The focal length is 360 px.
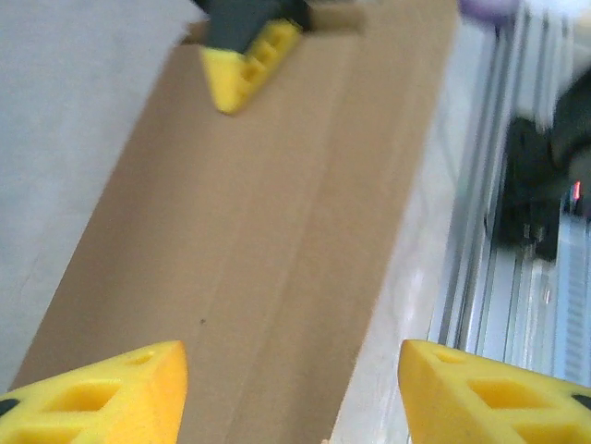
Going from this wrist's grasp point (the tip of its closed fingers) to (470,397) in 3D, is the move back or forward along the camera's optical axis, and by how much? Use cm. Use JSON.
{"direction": "back", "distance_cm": 2.9}

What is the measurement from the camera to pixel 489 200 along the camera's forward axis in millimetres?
422

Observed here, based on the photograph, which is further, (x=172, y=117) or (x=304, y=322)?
(x=172, y=117)

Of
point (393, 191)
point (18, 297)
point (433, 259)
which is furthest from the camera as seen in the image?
point (433, 259)

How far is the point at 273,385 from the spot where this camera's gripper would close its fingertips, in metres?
0.08

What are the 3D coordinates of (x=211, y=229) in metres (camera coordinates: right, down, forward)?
(-0.045, 0.004, 0.207)

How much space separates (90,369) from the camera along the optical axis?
0.07 meters

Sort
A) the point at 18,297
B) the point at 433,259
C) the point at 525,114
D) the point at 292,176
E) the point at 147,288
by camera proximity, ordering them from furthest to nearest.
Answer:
the point at 525,114
the point at 433,259
the point at 18,297
the point at 147,288
the point at 292,176

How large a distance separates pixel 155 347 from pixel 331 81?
0.538ft

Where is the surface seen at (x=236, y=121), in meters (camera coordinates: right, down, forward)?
(-0.033, -0.062, 0.223)

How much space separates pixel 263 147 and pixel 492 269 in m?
0.32

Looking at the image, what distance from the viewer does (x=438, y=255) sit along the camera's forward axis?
394 millimetres

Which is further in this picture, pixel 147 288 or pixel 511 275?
pixel 511 275

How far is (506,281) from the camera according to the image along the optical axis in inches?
15.37

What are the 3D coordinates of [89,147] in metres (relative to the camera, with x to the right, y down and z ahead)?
(-0.219, -0.082, 0.392)

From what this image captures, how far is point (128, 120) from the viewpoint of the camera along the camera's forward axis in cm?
40.9

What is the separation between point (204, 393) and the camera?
0.18 m

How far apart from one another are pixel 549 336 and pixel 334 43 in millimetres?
372

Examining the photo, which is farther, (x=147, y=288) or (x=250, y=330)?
(x=147, y=288)

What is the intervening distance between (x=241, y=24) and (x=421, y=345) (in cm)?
19.6

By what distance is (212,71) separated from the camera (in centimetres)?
21.7

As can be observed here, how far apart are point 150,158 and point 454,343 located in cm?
32.8

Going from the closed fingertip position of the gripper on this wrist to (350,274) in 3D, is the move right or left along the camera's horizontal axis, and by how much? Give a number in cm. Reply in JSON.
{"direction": "right", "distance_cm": 2.6}

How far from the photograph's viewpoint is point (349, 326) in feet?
0.50

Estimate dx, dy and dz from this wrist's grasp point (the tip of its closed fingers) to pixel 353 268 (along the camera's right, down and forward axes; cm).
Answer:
(2.7, -1.5, 6.8)

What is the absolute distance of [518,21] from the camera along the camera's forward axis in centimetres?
55.0

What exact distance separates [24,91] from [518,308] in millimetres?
596
